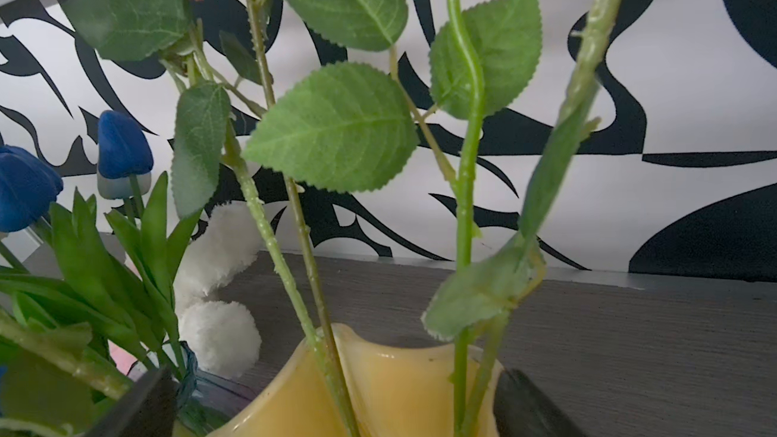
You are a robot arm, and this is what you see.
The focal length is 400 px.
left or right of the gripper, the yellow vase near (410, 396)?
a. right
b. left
a
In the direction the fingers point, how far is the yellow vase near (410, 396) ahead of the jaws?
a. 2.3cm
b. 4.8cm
b
